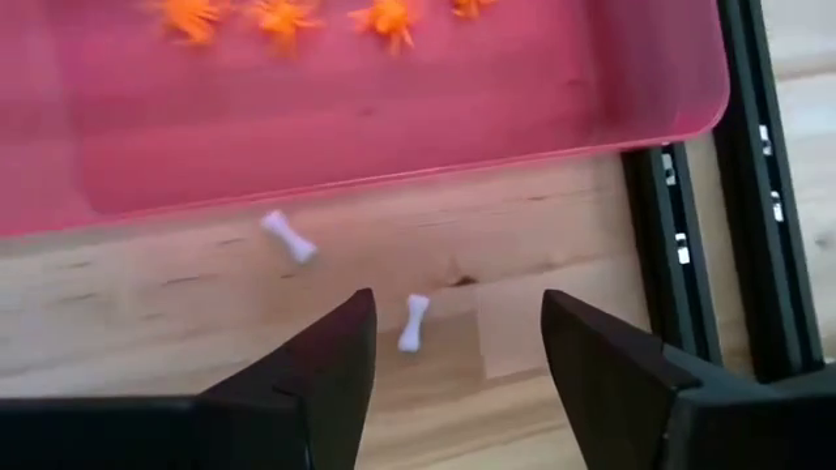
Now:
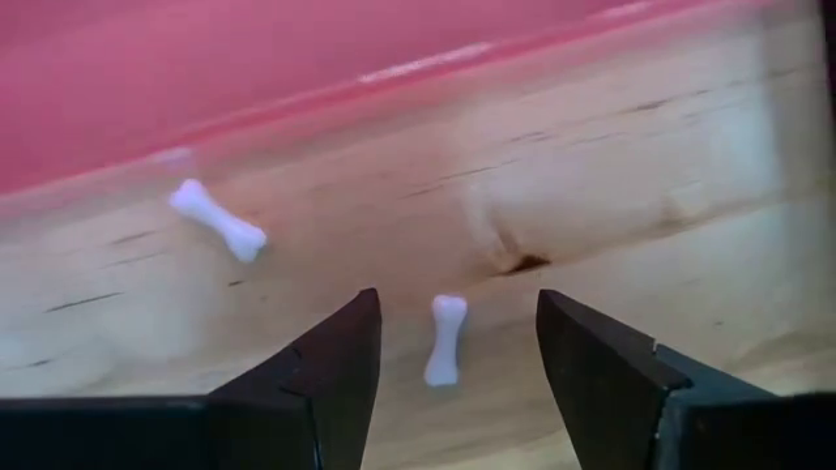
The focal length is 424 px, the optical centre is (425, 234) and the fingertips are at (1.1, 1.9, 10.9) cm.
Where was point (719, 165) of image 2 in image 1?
[573, 234]
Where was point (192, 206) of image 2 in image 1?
[273, 227]
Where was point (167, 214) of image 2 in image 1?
[255, 229]
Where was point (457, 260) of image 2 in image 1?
[423, 275]
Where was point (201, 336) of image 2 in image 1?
[259, 308]
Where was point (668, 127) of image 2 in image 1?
[546, 210]
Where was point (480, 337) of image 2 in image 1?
[434, 323]
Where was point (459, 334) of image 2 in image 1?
[422, 320]
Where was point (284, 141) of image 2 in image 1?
[336, 195]
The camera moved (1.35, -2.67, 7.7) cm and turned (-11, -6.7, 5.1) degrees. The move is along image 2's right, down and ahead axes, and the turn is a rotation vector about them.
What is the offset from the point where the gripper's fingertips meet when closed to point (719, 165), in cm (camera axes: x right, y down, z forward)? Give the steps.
Same point in image 1: (573, 234)
Lens distortion: small
Without the rotation = (573, 234) rotated by (11, 6.7, -5.1) degrees = (631, 133)
Shift in x = 631 - 719 = -88 px
Pixels from centre = 631 - 425 = 206 px
Depth = (focal length · move right - pixels from centre · move ahead) / shift = (424 · 1.35 - 206 · 7.7) / (-88) = (572.4 - 1586.2) / (-88) = -1013.8 / (-88) = 11.5 cm
Right of the camera = (x - centre x) · depth / focal length = (719 - 425) · 11.5 / 424 = 8.0 cm
Down from the camera = (y - centre y) · depth / focal length = (165 - 234) · 11.5 / 424 = -1.9 cm
Offset = (right, down, depth) - fingertips = (8.0, -1.9, 11.5) - (1.1, 1.9, 10.9) = (6.9, -3.8, 0.6) cm
Would closing now pinch that exact spot? no
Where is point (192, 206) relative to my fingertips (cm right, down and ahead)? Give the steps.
Same point in image 1: (273, 227)
Lens distortion: small
Without the rotation = (273, 227) rotated by (11, 6.7, -5.1) degrees = (321, 157)
Shift in x = 321 - 192 = 129 px
Pixels from centre = 321 - 425 = -104 px
Depth = (focal length · move right - pixels from centre · move ahead) / shift = (424 · 1.35 - (-104) · 7.7) / 129 = (572.4 - (-800.8)) / 129 = 1373.2 / 129 = 10.6 cm
Right of the camera = (x - centre x) · depth / focal length = (192 - 425) · 10.6 / 424 = -5.8 cm
Down from the camera = (y - centre y) · depth / focal length = (206 - 234) · 10.6 / 424 = -0.7 cm
Offset = (right, down, depth) - fingertips = (-5.8, -0.7, 10.6) - (1.1, 1.9, 10.9) = (-6.9, -2.6, -0.3) cm
Would closing now pinch that exact spot? no
